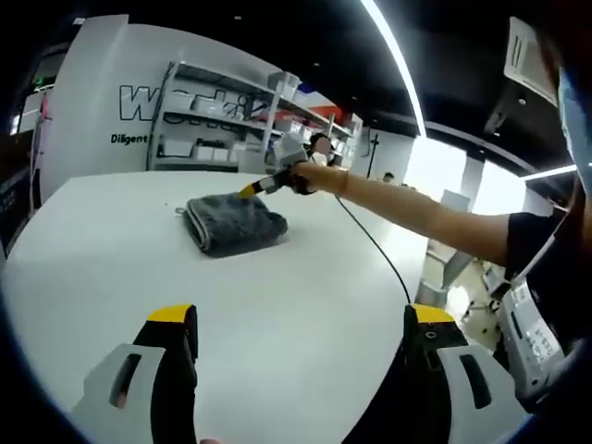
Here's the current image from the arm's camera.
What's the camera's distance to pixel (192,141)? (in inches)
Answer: About 97.4 inches.
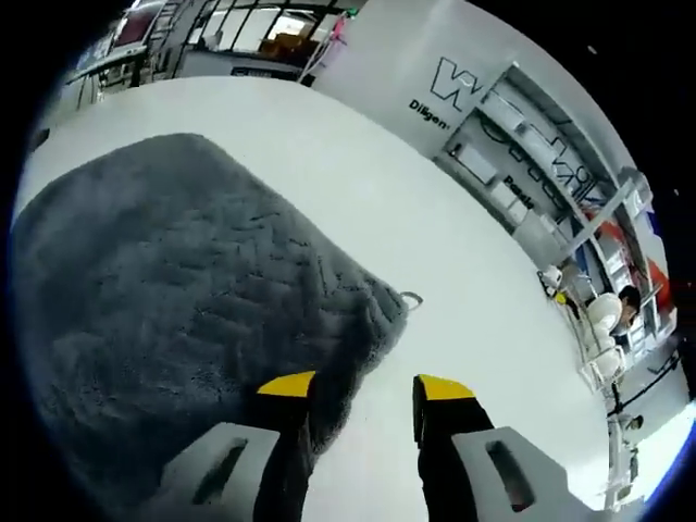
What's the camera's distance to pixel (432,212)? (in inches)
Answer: About 16.2 inches.
